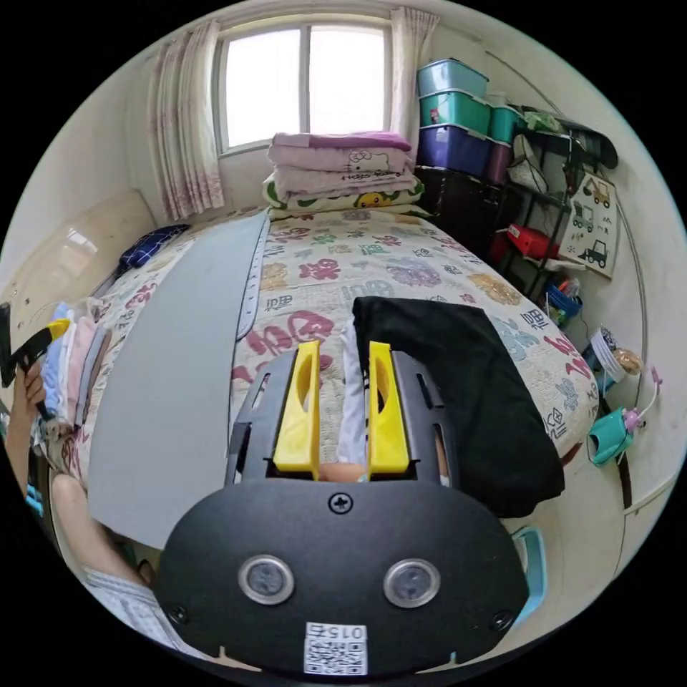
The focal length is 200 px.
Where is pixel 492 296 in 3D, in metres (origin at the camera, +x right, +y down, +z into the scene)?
(0.628, -0.216, 0.681)

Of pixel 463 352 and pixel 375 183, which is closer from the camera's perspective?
pixel 463 352

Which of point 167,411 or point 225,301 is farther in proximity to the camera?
point 225,301

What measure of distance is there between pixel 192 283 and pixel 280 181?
0.884m

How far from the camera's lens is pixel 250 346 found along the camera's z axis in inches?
21.11

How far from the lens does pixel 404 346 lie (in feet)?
1.327

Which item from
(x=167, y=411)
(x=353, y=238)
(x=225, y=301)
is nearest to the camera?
(x=167, y=411)

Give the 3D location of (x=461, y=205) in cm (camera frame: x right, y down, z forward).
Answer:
(108.6, -129.4, 135.3)

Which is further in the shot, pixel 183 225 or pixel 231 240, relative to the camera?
pixel 183 225

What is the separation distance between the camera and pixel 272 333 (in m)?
0.565

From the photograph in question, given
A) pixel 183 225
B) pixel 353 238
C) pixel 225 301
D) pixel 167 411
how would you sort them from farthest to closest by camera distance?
pixel 183 225
pixel 353 238
pixel 225 301
pixel 167 411

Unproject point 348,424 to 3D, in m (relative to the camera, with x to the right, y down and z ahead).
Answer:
(0.015, 0.144, 0.374)

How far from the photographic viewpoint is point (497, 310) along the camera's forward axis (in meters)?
0.626

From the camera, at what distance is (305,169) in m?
1.028

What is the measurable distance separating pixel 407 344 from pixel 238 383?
40.5 centimetres

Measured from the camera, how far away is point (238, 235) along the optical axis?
1114mm

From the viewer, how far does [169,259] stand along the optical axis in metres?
1.048

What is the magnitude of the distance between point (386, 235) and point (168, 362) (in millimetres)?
1169

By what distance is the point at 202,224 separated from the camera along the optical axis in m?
1.614

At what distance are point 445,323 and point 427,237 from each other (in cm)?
88.8

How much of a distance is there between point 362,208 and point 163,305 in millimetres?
1398

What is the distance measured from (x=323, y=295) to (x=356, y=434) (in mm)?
472

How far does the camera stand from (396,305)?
1.549 ft
